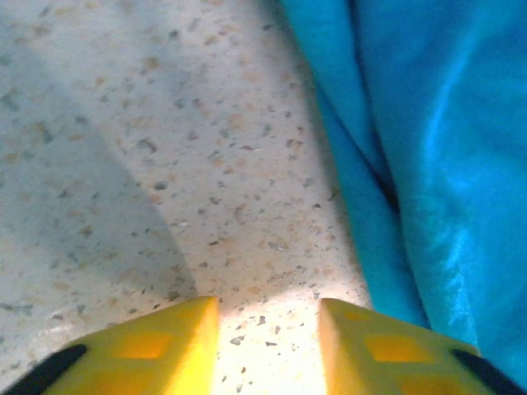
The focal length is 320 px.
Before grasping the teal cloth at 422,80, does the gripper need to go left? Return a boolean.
false

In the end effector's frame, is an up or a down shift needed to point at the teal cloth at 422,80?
Up.

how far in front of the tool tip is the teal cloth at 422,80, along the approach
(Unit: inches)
1.3 in forward.

